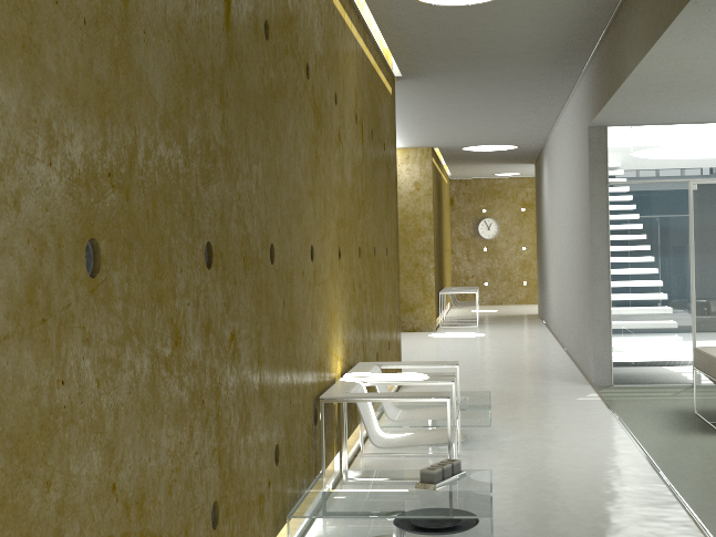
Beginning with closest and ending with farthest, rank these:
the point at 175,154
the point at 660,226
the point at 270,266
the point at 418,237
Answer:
the point at 175,154, the point at 270,266, the point at 660,226, the point at 418,237

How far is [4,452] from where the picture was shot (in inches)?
78.0

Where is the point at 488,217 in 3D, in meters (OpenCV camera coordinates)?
(3.37, -1.31, 25.19)

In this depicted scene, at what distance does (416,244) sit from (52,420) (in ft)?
50.6

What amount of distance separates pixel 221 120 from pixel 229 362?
0.89 m

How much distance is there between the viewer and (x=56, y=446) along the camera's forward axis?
7.26ft

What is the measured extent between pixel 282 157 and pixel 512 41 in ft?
15.2

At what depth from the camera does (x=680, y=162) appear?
9975 millimetres

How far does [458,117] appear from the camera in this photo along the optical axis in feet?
44.9

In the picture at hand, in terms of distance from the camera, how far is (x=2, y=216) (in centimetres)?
199

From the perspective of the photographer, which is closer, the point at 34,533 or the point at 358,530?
the point at 34,533

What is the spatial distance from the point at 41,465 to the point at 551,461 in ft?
16.4

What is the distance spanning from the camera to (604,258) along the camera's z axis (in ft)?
33.1

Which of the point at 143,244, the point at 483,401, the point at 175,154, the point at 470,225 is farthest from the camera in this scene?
the point at 470,225

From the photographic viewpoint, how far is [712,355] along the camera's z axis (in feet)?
25.0

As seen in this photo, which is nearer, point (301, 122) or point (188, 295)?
point (188, 295)

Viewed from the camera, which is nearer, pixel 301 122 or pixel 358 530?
pixel 358 530

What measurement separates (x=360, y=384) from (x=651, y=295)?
5.16 m

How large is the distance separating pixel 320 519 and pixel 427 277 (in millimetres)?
12905

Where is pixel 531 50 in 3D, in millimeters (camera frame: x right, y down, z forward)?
(1627, -2041, 9102)

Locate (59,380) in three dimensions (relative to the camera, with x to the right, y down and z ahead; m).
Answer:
(-0.67, 0.25, 2.23)

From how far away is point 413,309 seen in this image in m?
17.5

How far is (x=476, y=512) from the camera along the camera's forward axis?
14.1ft
